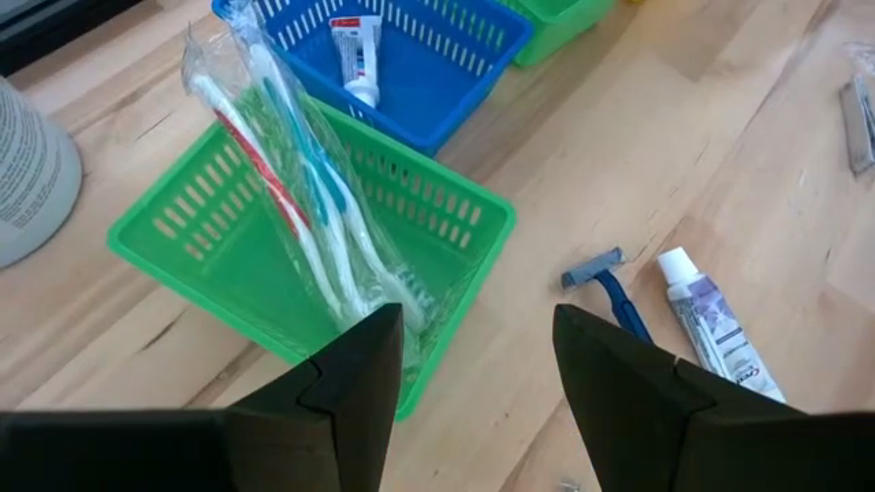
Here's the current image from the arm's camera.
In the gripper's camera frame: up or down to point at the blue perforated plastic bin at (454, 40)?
The answer is up.
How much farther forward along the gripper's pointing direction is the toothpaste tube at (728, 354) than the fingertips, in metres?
Still 0.113 meters.
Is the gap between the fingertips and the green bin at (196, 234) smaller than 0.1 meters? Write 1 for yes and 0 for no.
0
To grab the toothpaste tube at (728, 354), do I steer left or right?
The toothpaste tube at (728, 354)? right.
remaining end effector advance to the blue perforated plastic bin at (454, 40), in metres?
Around 0.229 meters forward.
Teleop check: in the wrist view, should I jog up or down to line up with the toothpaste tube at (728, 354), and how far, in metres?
0.082 meters down relative to the gripper axis.
